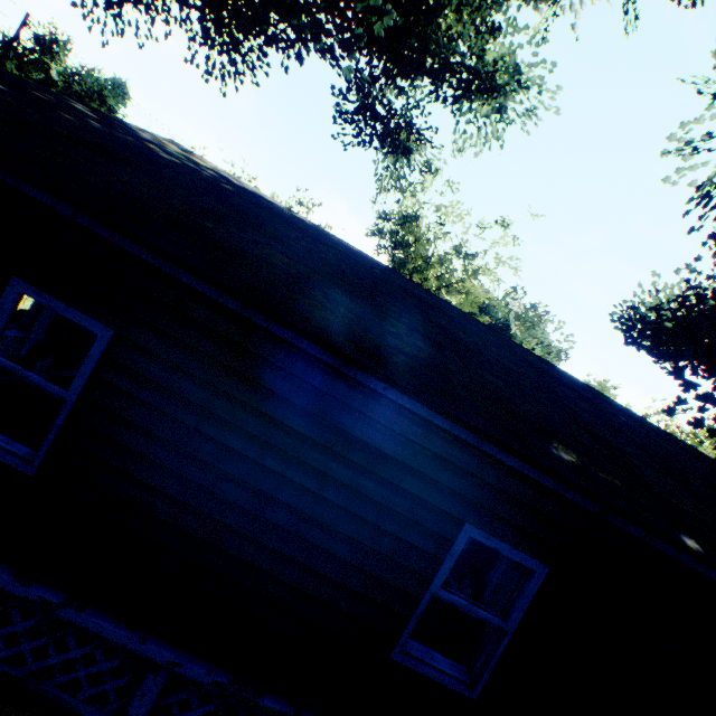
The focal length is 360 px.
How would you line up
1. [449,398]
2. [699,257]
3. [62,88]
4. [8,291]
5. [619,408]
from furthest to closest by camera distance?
[62,88] > [699,257] > [619,408] > [8,291] > [449,398]

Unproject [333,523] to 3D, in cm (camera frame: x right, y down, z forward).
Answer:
(-24, 167, 362)

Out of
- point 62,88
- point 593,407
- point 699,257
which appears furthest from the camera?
point 62,88

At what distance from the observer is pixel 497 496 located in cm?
372

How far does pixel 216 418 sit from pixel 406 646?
323 centimetres

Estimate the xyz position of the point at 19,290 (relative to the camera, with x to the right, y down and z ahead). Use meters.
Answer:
(-3.18, -0.64, 3.37)

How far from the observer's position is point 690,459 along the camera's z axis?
686 centimetres

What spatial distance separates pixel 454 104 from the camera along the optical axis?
2361cm

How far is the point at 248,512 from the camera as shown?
357cm

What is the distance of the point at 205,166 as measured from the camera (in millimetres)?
7258

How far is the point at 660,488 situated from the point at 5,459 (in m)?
6.30

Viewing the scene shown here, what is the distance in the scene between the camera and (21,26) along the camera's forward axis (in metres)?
19.6

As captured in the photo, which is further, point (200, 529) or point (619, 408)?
point (619, 408)

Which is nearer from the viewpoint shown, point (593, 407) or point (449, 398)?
point (449, 398)

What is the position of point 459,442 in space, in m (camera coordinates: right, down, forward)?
(1.04, 0.87, 3.68)

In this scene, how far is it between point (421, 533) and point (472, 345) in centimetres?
264

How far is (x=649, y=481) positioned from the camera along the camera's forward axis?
11.4 ft

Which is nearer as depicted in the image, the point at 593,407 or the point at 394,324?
the point at 394,324

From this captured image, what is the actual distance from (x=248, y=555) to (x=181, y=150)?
25.9 ft

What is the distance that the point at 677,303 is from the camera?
40.5ft

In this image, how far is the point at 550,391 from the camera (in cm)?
520

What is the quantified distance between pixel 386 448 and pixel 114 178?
3.39 m

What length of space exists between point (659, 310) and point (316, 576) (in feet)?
46.7
